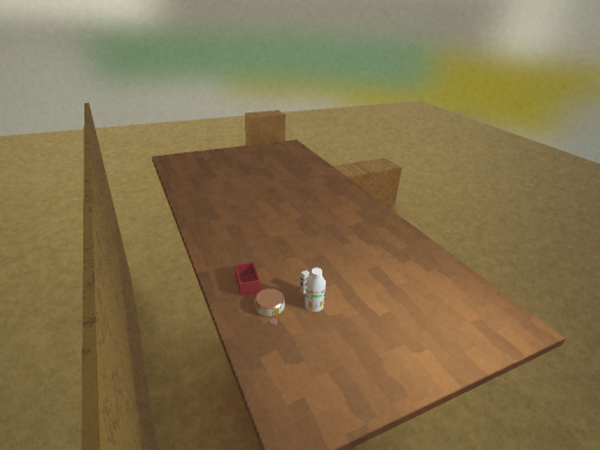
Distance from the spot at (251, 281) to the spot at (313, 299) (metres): 0.193
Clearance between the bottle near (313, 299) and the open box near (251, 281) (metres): 0.140
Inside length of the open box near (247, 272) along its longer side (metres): 0.085
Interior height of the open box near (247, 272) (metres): 0.039
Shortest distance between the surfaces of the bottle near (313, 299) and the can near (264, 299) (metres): 0.060
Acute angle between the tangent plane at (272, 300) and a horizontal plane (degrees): 2
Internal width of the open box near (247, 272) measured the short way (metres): 0.051
